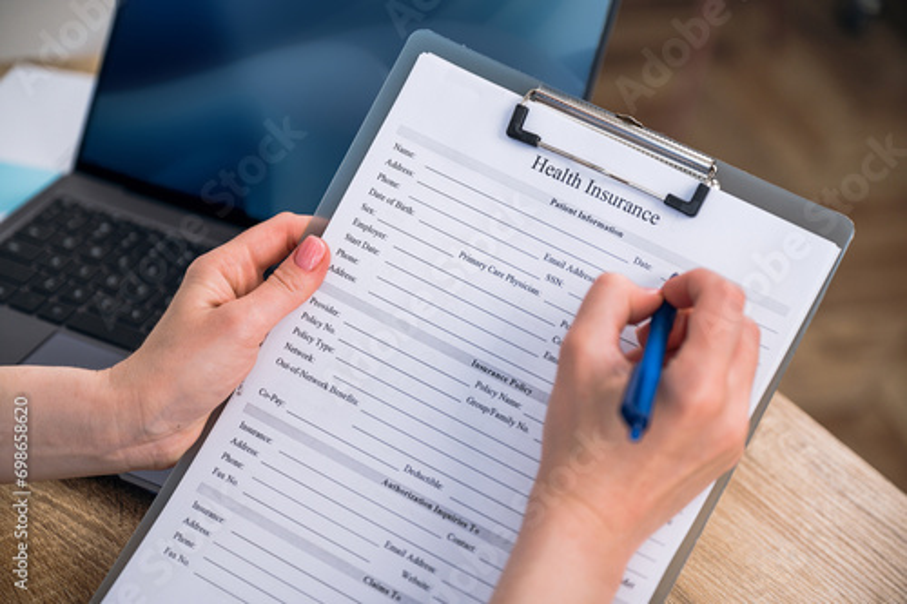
<question>Tell which is farther away: the blue ballpoint pen seen at (648,374) or the surface at (407,165).</question>
<answer>the surface at (407,165)</answer>
<question>Estimate the camera's range to the surface at (586,492).</question>
<answer>49.8 centimetres</answer>
<question>Can you tell me which is farther away, the clipboard seen at (643,144) or the surface at (253,24)?</question>
<answer>the surface at (253,24)</answer>
<question>Guess how far the metal clip on clipboard seen at (624,136) is from the lens.</question>
<answer>56.1 centimetres</answer>
<question>Let me know the depth of the surface at (11,418).</question>
<answer>60.0 centimetres</answer>
